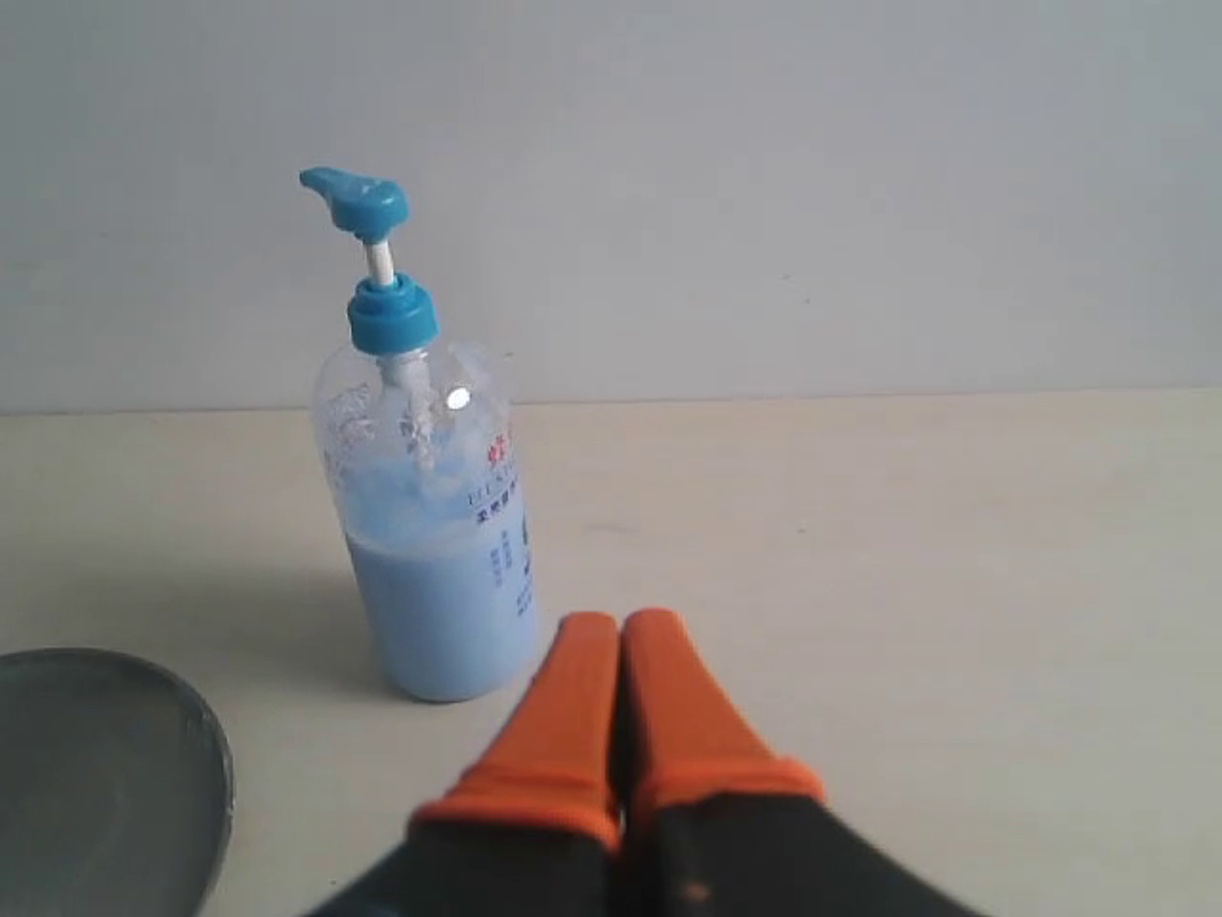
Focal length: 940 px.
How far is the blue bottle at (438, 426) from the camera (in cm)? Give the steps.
Actual span ≈ 8.6 cm
Edges: (317, 446), (507, 415)
Apparent span = √((507 - 317)² + (446 - 415)²) = 193 px
Distance = focal length × actual span / apparent span = 940 × 8.6 / 193 = 41.9 cm
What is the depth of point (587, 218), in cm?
61.4
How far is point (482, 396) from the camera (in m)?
0.410
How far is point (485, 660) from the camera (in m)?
0.475
